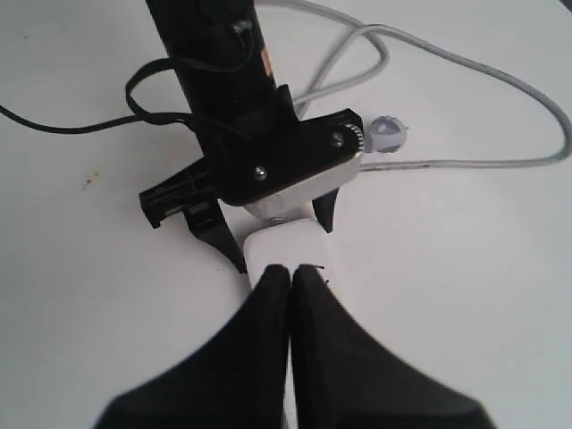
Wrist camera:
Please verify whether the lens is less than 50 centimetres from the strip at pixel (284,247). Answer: Yes
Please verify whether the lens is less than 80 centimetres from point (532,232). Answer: Yes
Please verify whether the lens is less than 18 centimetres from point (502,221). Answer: No
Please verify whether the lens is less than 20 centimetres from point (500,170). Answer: No
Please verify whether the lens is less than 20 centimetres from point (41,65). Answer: No
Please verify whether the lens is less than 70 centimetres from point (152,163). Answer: Yes
